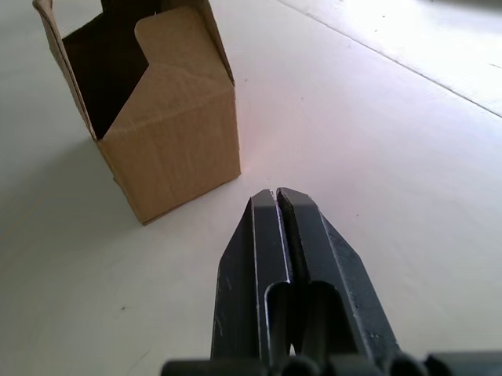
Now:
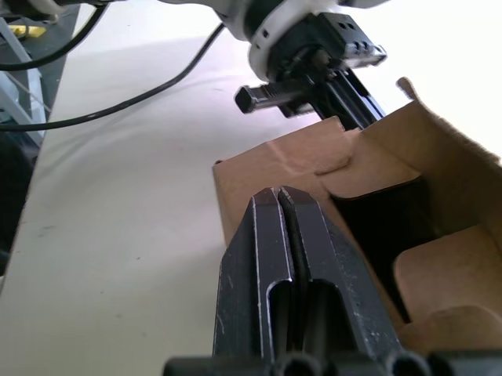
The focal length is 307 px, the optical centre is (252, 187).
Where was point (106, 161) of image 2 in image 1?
out of view
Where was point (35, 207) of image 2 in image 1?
out of view
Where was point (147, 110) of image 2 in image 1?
out of view
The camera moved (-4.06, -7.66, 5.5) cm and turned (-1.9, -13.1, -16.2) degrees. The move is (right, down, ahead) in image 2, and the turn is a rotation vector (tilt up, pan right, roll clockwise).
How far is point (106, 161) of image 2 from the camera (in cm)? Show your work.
In image 1: out of view, so can't triangulate
Estimated depth ≈ 20.3 cm
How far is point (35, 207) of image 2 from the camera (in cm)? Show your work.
In image 1: out of view, so can't triangulate
Estimated depth ≈ 18.4 cm
